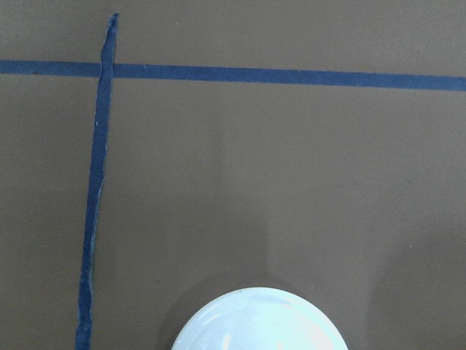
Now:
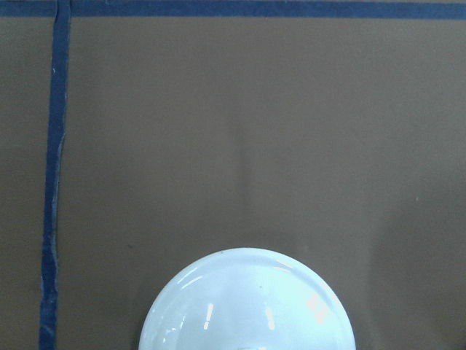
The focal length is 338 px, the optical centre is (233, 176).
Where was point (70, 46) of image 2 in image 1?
[111, 103]
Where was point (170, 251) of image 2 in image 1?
[193, 287]
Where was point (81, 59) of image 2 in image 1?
[120, 115]
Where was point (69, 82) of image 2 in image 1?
[109, 134]
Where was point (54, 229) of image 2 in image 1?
[91, 264]
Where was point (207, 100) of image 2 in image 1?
[229, 154]
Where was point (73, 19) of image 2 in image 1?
[115, 80]
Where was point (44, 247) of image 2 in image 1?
[82, 280]
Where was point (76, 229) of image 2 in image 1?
[111, 264]
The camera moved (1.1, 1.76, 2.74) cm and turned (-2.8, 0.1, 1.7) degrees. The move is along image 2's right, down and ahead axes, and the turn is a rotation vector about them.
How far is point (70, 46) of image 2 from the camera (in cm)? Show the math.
Match in image 1: (111, 103)
Lens distortion: small
With the camera's turn undone = (111, 103) rotated by (2.8, -0.1, -1.7) degrees = (107, 89)
Disparity in y = 89 - 46 = 43 px
Pixels from centre = 89 - 176 = -87 px
Depth = (focal length · move down - pixels from centre · move ahead) / disparity = (338 · 1.76 - (-87) · 2.74) / 43 = (594.88 - (-238.38)) / 43 = 833.26 / 43 = 19.4 cm
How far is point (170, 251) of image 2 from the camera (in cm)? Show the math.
Match in image 1: (193, 287)
Lens distortion: small
With the camera's turn undone = (193, 287) rotated by (2.8, -0.1, -1.7) degrees = (196, 270)
Disparity in x = 196 - 170 = 26 px
Pixels from centre = 196 - 233 = -37 px
Depth = (focal length · move right - pixels from centre · move ahead) / disparity = (338 · 1.1 - (-37) · 2.74) / 26 = (371.8 - (-101.38)) / 26 = 473.18 / 26 = 18.2 cm
